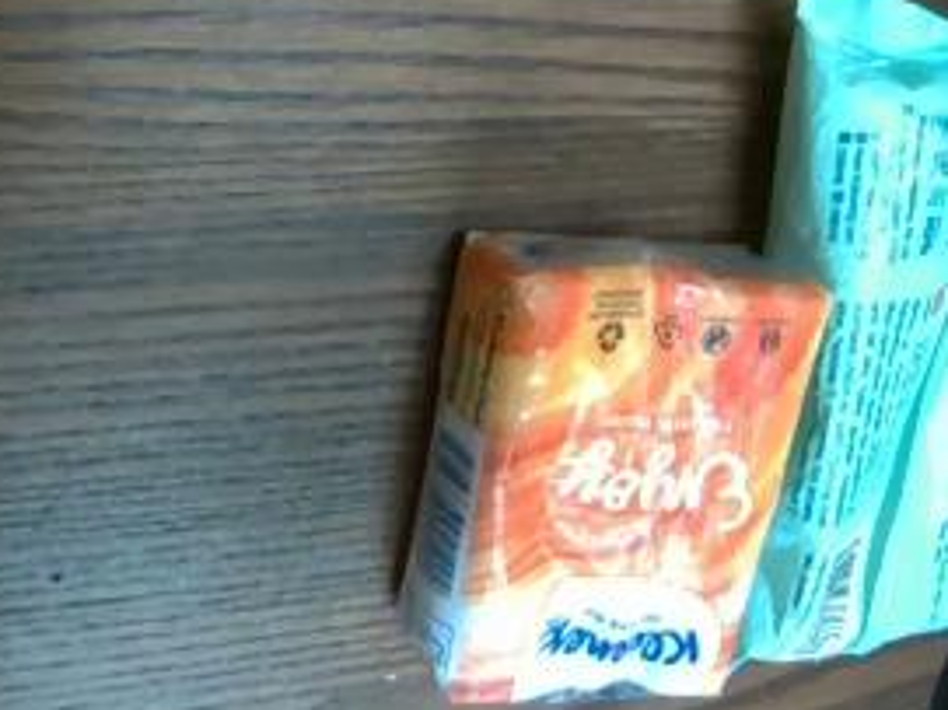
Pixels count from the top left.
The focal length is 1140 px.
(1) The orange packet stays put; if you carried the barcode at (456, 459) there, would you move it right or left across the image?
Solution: Right
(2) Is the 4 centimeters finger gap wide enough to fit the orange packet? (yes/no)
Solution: No
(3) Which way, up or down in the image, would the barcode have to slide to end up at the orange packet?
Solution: Up
